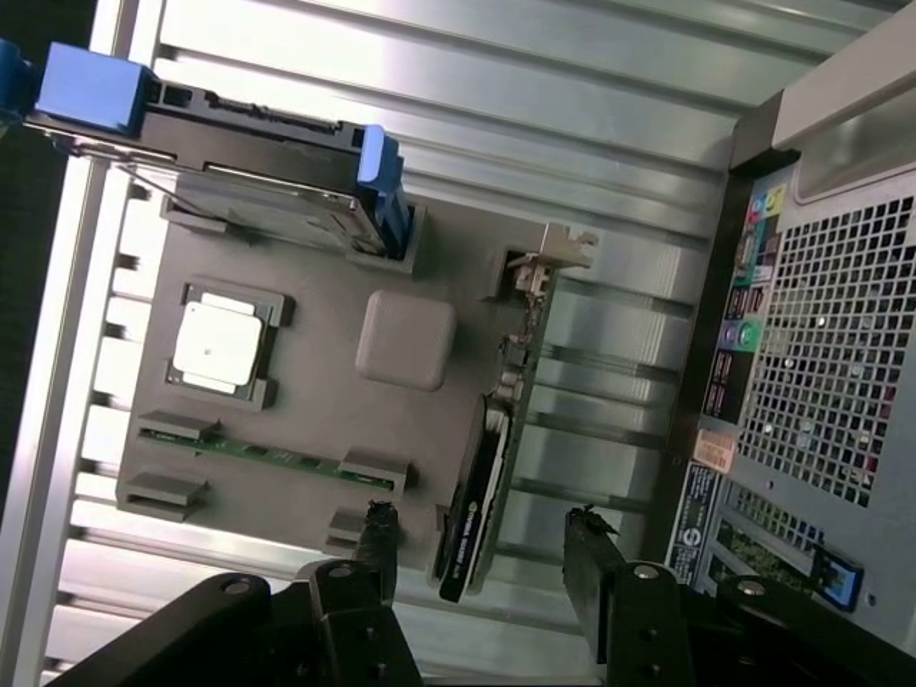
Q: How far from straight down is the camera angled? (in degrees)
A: 3
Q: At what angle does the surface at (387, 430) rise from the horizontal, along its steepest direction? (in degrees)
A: 1
